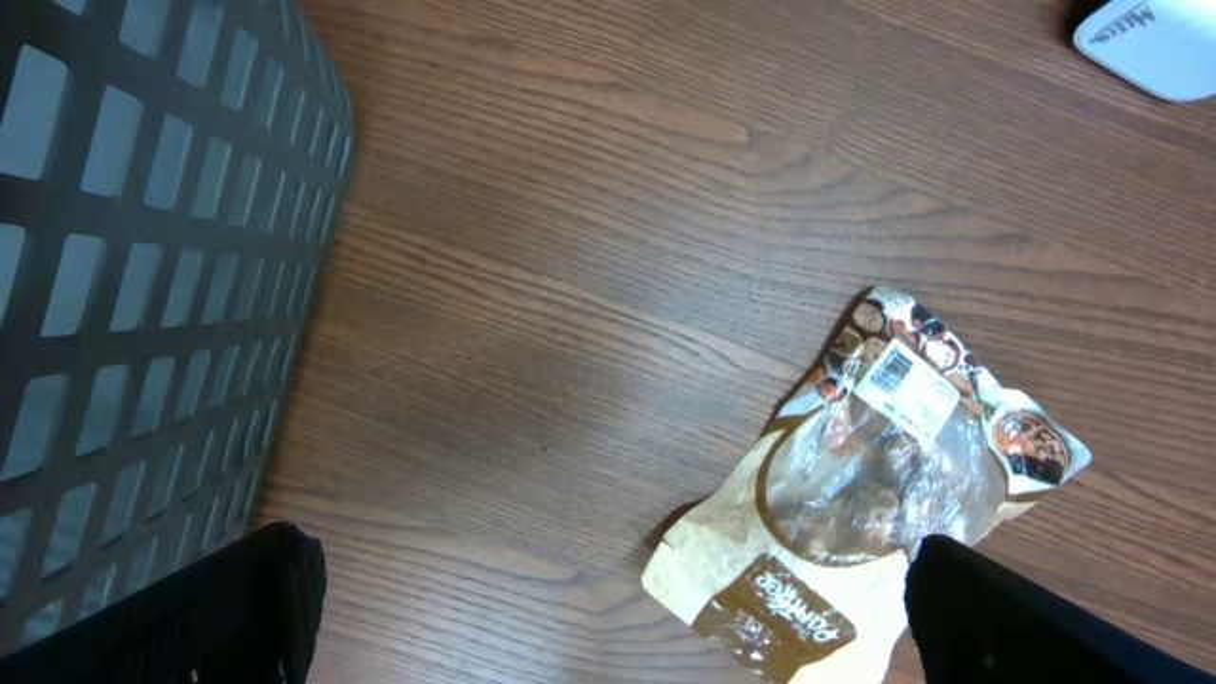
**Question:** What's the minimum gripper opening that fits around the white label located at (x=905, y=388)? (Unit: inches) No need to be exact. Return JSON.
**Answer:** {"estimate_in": 2}

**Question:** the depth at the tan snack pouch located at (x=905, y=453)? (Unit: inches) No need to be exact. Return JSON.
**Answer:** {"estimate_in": 14}

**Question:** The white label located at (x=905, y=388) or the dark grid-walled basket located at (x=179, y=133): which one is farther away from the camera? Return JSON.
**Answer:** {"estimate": "white label"}

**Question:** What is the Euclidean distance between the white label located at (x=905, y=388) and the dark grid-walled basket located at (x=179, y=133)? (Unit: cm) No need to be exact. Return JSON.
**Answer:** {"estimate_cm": 35}

